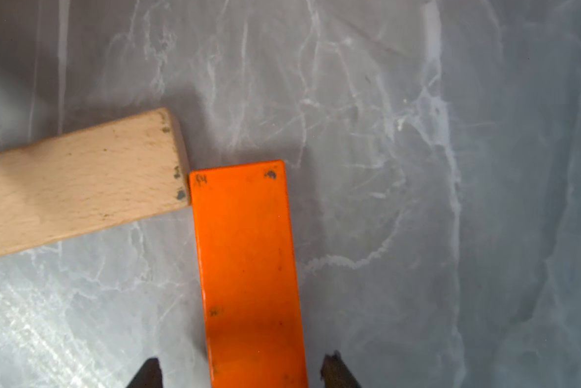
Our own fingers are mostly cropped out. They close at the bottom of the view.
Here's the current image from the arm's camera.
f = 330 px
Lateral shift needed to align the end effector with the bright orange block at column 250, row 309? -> Right: 0.1cm.
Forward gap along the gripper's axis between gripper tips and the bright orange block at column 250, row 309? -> About 1.2cm.
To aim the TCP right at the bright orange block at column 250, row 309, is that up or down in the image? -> Up.
